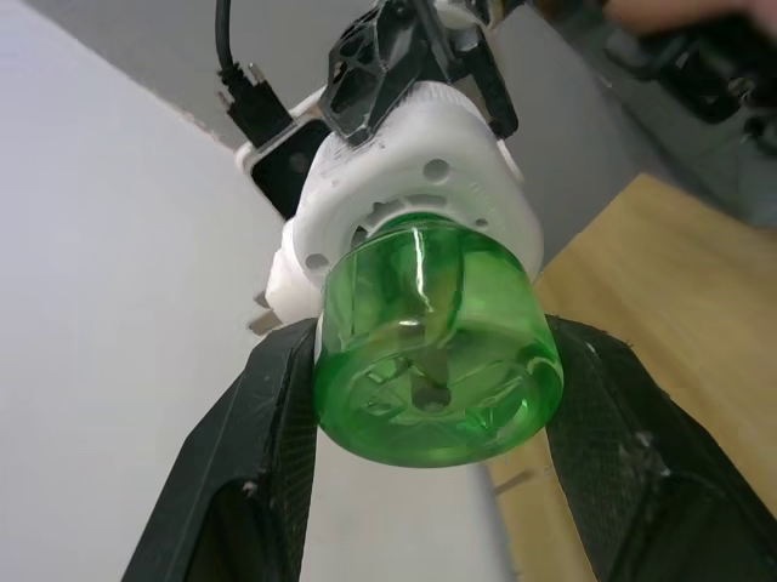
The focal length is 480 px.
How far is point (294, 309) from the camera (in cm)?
12.2
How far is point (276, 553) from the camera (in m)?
0.06
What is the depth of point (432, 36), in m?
0.14
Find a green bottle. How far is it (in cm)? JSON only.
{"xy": [438, 369], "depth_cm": 7.5}
